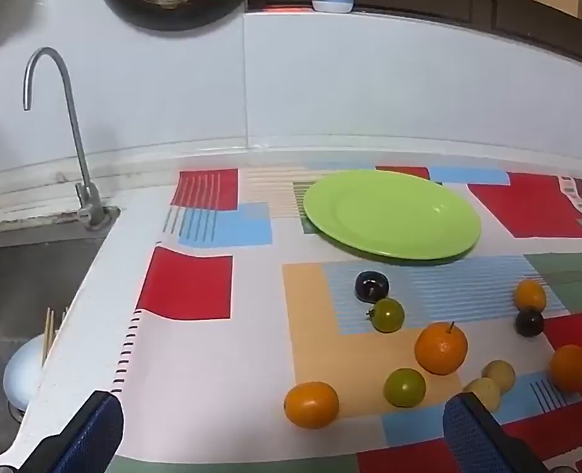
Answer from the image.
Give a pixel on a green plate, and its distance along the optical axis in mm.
[392, 216], 468 mm
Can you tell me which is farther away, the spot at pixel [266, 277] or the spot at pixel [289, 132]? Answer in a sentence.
Of the pair the spot at pixel [266, 277] and the spot at pixel [289, 132], the one farther out is the spot at pixel [289, 132].
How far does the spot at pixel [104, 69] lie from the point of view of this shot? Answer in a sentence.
The estimated depth of the spot at pixel [104, 69] from the camera is 475 mm.
